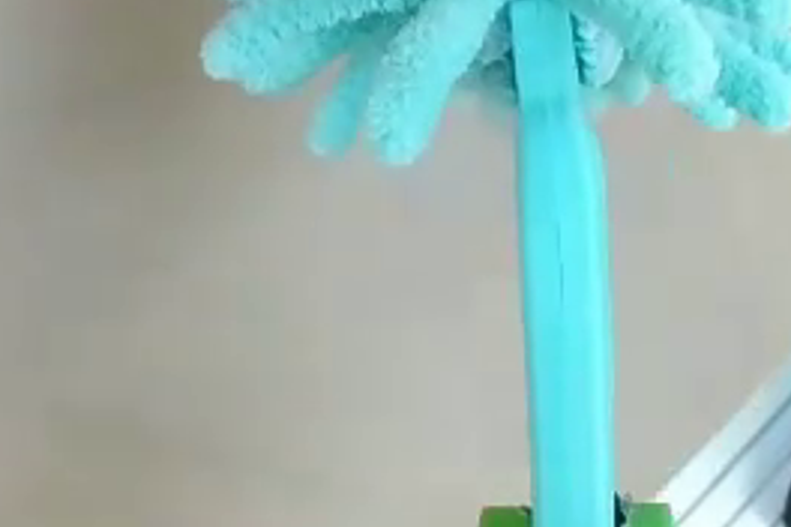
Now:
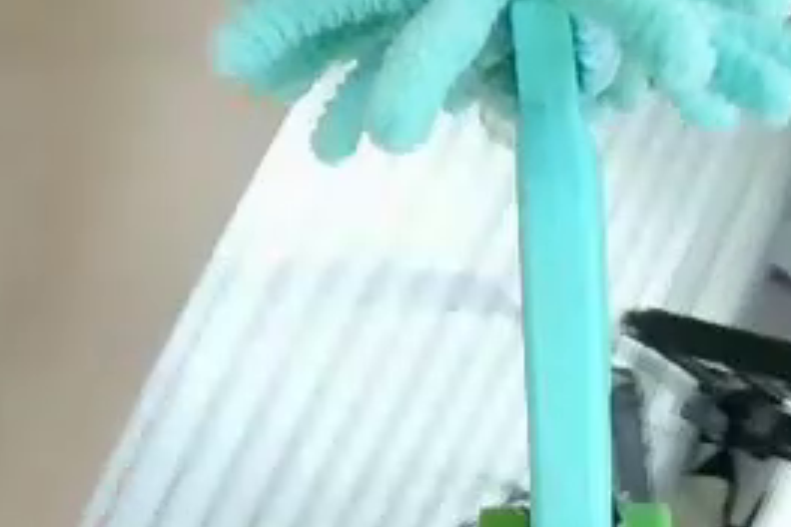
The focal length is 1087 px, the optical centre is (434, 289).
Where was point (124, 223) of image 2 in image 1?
out of view
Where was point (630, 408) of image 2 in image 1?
out of view
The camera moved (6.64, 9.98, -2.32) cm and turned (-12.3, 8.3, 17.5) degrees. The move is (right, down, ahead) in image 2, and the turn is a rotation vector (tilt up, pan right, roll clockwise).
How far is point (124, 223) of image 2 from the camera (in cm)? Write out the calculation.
Same point in image 1: out of view, so can't triangulate
Depth ≈ 41.3 cm
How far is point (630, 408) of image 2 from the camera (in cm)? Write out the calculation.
Same point in image 1: out of view, so can't triangulate
Depth ≈ 75.7 cm
